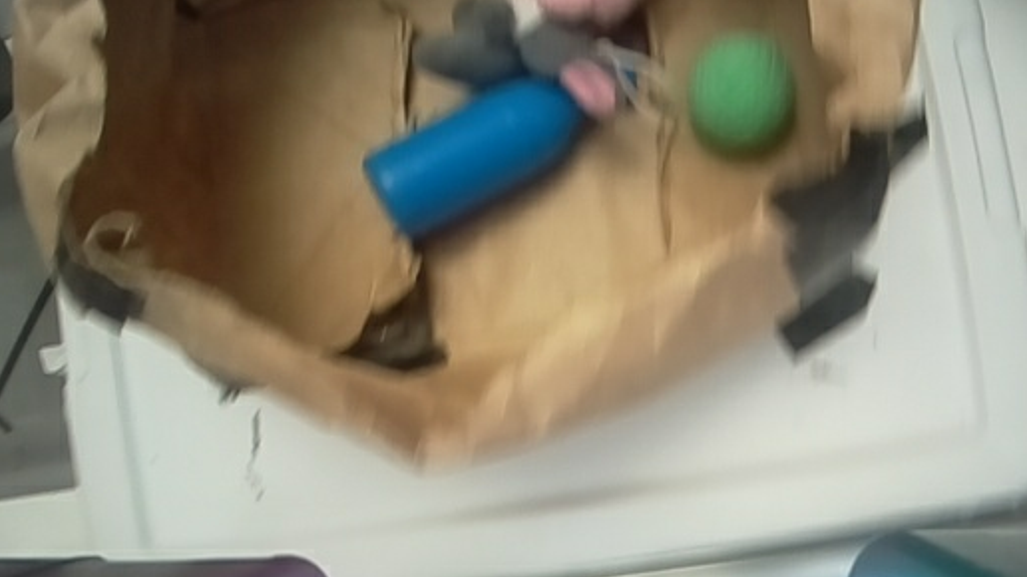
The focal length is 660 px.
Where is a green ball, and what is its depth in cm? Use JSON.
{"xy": [741, 84], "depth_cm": 27.0}
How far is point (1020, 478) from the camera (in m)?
0.284
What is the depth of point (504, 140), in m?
0.271
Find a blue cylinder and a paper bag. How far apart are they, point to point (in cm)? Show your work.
Blue cylinder: at (518, 128), depth: about 27.2 cm
Paper bag: at (213, 38), depth: about 31.4 cm
Gap across the image: about 16.9 cm
Depth gap = 31.4 - 27.2 = 4.2 cm
Distance = sqrt(gap across the image^2 + depth gap^2) = sqrt(16.9^2 + 4.2^2) = 17.4 cm
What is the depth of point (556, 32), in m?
0.257
